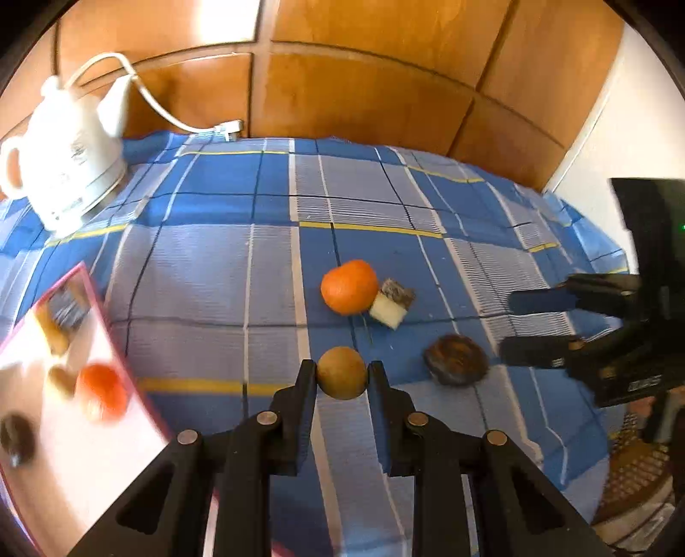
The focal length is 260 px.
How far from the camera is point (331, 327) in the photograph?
0.635 ft

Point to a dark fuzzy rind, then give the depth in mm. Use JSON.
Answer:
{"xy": [392, 303], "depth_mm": 183}

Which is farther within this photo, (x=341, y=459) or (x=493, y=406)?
(x=493, y=406)

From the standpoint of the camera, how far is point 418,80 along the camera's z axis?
1.032 ft

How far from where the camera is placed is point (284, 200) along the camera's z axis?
0.263 meters

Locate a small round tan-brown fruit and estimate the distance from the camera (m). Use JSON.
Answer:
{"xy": [341, 372], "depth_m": 0.109}

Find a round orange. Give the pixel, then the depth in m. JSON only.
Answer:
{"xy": [349, 286], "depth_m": 0.178}

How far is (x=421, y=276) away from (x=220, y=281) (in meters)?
0.181

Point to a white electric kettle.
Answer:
[69, 150]

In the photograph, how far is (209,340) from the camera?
0.537 feet

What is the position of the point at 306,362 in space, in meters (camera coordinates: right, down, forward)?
(-0.015, 0.029, 0.116)

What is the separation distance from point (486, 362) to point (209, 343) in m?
0.197

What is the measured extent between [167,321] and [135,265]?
0.071m

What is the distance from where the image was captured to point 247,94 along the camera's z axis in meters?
0.297

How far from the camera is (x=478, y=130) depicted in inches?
15.88

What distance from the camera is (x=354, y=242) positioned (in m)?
0.250

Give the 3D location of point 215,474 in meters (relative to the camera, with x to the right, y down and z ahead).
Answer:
(-0.039, 0.055, 0.062)

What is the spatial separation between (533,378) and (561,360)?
134mm

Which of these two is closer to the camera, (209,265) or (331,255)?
(209,265)

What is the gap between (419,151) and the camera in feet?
1.401

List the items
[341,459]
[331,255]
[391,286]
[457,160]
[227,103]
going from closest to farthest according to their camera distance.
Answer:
[341,459] → [391,286] → [331,255] → [227,103] → [457,160]
